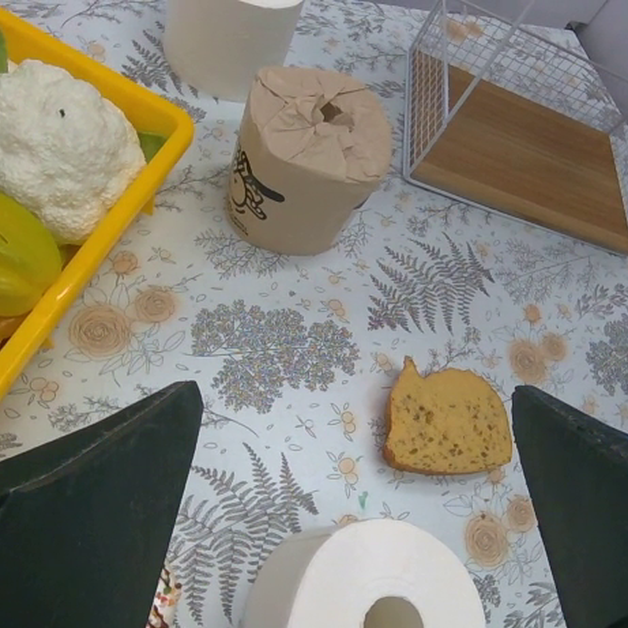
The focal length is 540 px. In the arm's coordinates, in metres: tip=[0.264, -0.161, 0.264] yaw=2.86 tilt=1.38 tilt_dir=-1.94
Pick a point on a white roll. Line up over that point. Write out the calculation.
White roll: pixel (221, 41)
Where the gripper would land: (206, 519)
Offset right in the picture ≈ -0.049 m (as if seen from straight overhead; perspective puts the point's pixel right of the landing spot)
Offset up in the picture ≈ 0.357 m
Picture right, in the arm's axes = (cos(yaw), sin(yaw)) = (cos(2.86), sin(2.86)) = (-0.961, 0.278)
Picture up, in the arm's axes = (-sin(yaw), cos(yaw)) = (-0.278, -0.961)
Move = offset right × picture right + offset up × picture up = -0.049 × (-0.961, 0.278) + 0.357 × (-0.278, -0.961) = (-0.052, -0.357) m
New position = tip + move = (0.264, -0.161) + (-0.052, -0.357) = (0.212, -0.518) m
Length of the move = √((-0.052)² + (-0.357)²) = 0.361 m
Already lined up (within 0.02 m)? 0.361 ≥ 0.02, so no
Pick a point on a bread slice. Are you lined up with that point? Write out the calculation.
Bread slice: pixel (447, 416)
Where the gripper would land: (206, 519)
Offset right in the picture ≈ 0.169 m
Offset up in the picture ≈ 0.083 m
Picture right, in the arm's axes = (cos(yaw), sin(yaw)) = (cos(2.86), sin(2.86)) = (-0.961, 0.278)
Picture up, in the arm's axes = (-sin(yaw), cos(yaw)) = (-0.278, -0.961)
Move = offset right × picture right + offset up × picture up = 0.169 × (-0.961, 0.278) + 0.083 × (-0.278, -0.961) = (-0.185, -0.033) m
New position = tip + move = (0.264, -0.161) + (-0.185, -0.033) = (0.079, -0.194) m
Length of the move = √((-0.185)² + (-0.033)²) = 0.188 m
Lined up (within 0.02 m)? 0.188 ≥ 0.02, so no
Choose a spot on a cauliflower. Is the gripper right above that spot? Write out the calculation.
Cauliflower: pixel (45, 142)
Where the gripper would land: (206, 519)
Offset right in the picture ≈ -0.135 m
Offset up in the picture ≈ 0.189 m
Picture right, in the arm's axes = (cos(yaw), sin(yaw)) = (cos(2.86), sin(2.86)) = (-0.961, 0.278)
Picture up, in the arm's axes = (-sin(yaw), cos(yaw)) = (-0.278, -0.961)
Move = offset right × picture right + offset up × picture up = -0.135 × (-0.961, 0.278) + 0.189 × (-0.278, -0.961) = (0.077, -0.219) m
New position = tip + move = (0.264, -0.161) + (0.077, -0.219) = (0.341, -0.380) m
Length of the move = √(0.077² + (-0.219)²) = 0.232 m
Lined up (within 0.02 m)? 0.232 ≥ 0.02, so no
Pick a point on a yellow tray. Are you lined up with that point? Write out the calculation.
Yellow tray: pixel (150, 115)
Where the gripper would land: (206, 519)
Offset right in the picture ≈ -0.087 m
Offset up in the picture ≈ 0.264 m
Picture right, in the arm's axes = (cos(yaw), sin(yaw)) = (cos(2.86), sin(2.86)) = (-0.961, 0.278)
Picture up, in the arm's axes = (-sin(yaw), cos(yaw)) = (-0.278, -0.961)
Move = offset right × picture right + offset up × picture up = -0.087 × (-0.961, 0.278) + 0.264 × (-0.278, -0.961) = (0.010, -0.278) m
New position = tip + move = (0.264, -0.161) + (0.010, -0.278) = (0.274, -0.439) m
Length of the move = √(0.010² + (-0.278)²) = 0.278 m
Lined up (within 0.02 m)? 0.278 ≥ 0.02, so no
